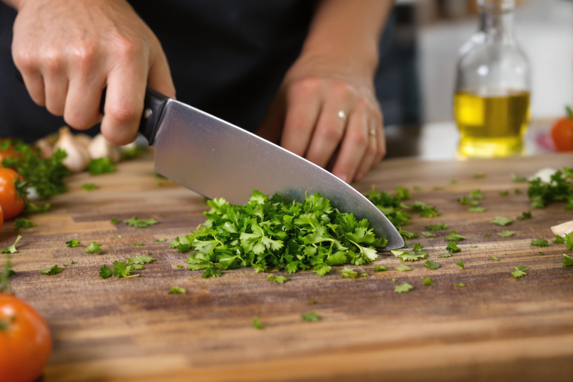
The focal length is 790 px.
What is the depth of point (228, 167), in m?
0.565
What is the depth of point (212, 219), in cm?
51.8
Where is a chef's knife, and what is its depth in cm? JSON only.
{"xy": [240, 161], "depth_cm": 56.0}
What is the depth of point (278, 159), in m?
0.546
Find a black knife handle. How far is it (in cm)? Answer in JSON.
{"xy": [148, 109], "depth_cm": 57.3}
